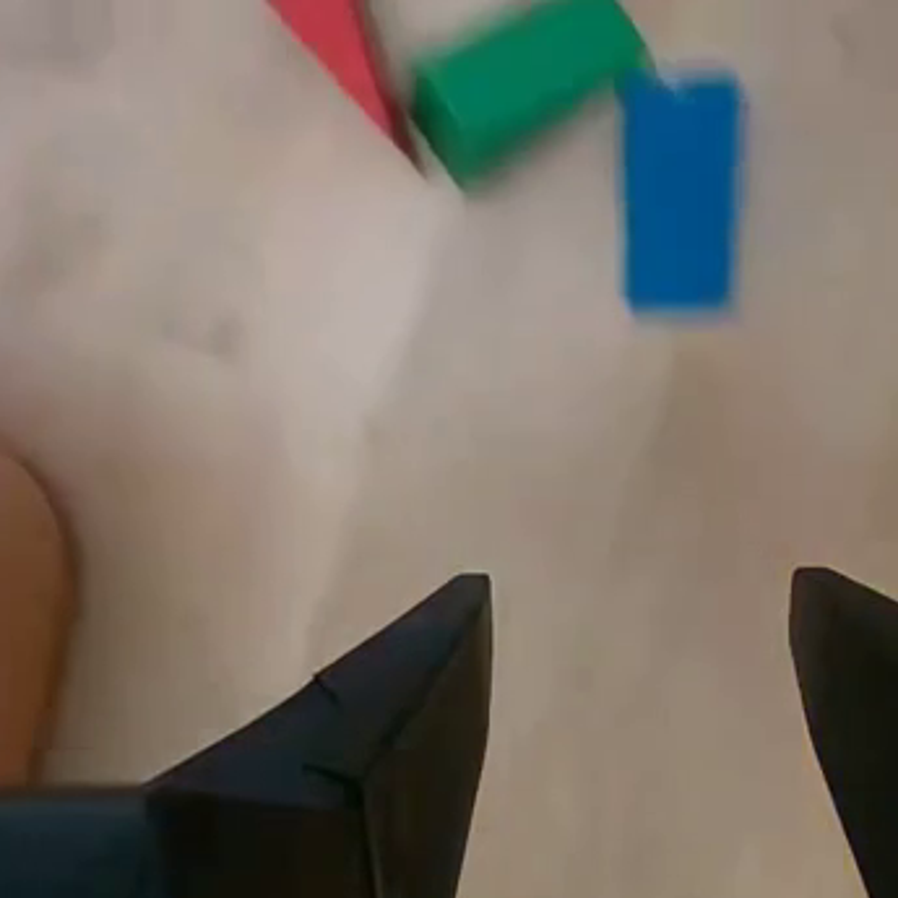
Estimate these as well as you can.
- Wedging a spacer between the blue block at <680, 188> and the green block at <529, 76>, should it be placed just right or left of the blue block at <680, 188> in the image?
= left
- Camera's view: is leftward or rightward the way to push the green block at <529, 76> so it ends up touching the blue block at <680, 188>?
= rightward
